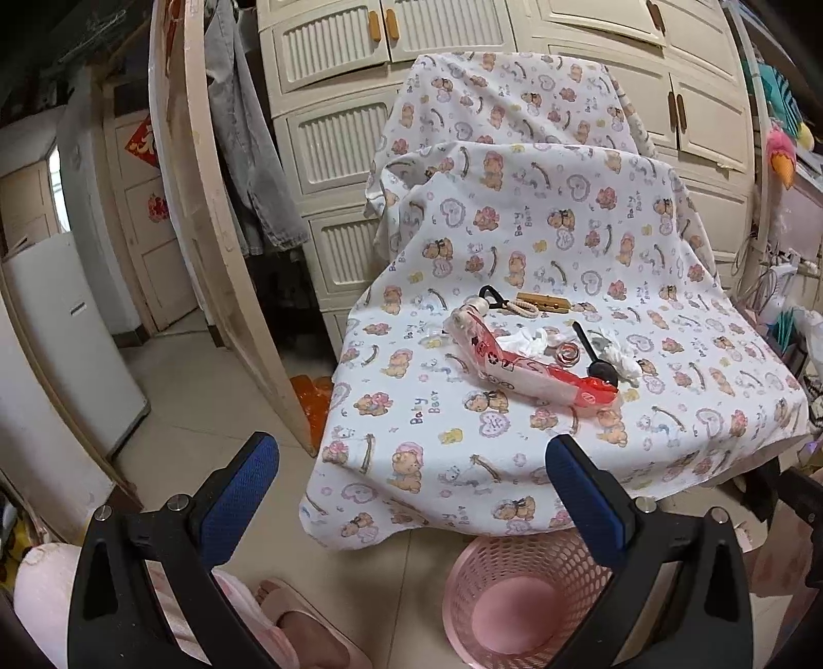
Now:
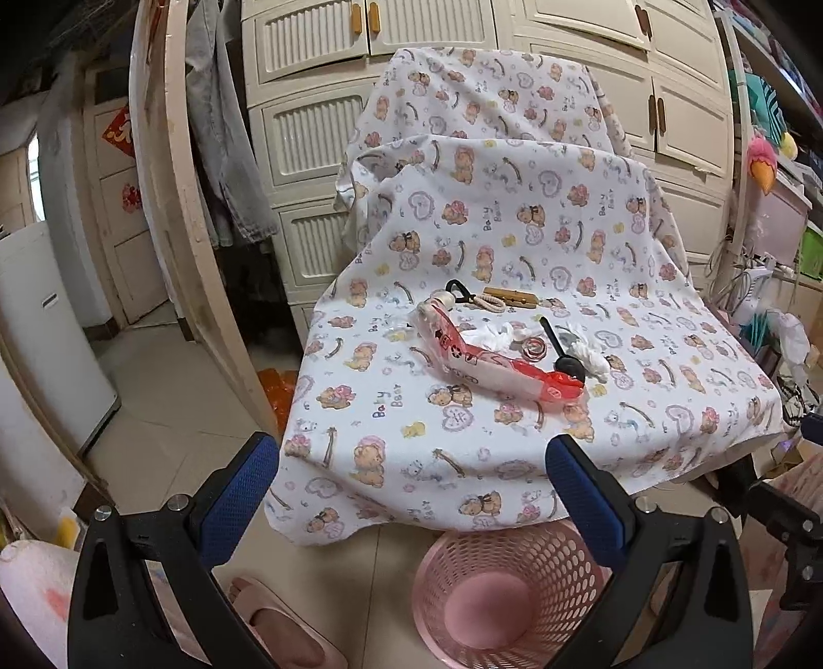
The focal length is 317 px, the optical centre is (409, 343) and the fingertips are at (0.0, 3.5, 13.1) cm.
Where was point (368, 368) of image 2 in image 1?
[405, 375]
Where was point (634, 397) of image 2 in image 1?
[665, 400]
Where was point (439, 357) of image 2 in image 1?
[475, 363]
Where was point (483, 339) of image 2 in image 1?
[518, 345]
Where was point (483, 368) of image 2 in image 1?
[519, 374]
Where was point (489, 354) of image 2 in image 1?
[525, 361]
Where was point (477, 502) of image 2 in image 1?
[512, 507]
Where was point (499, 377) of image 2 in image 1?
[534, 383]
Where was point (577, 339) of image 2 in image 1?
[609, 344]
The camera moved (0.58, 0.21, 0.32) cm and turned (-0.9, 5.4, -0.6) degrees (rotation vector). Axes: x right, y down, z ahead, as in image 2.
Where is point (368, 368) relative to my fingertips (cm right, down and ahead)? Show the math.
In image 1: (405, 375)
Lens distortion: small
With the camera's turn undone = (405, 375) rotated by (0.9, -5.4, 0.6) degrees = (375, 370)
Disparity in x = 375 - 368 = 7 px, too small to triangulate
Depth by eye ≈ 29.9 cm
Right of the camera = (x - centre x) × depth / focal length = (368 - 409) × 29.9 / 317 = -3.9 cm
Down from the camera = (y - centre y) × depth / focal length = (368 - 343) × 29.9 / 317 = 2.4 cm
From the fingertips = (right, down, depth) - fingertips = (-3.9, 2.4, 29.9) - (0.0, 3.5, 13.1) = (-3.9, -1.1, 16.8) cm
Between the fingers? no
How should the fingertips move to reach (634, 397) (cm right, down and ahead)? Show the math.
In image 1: (665, 400)
Lens distortion: too large to triangulate
Depth by eye ≈ 23.0 cm
Right of the camera ≈ 20.3 cm
Down from the camera ≈ 4.8 cm
From the fingertips = (right, down, depth) - fingertips = (20.3, 4.8, 23.0) - (0.0, 3.5, 13.1) = (20.3, 1.3, 9.9) cm
Between the fingers? no
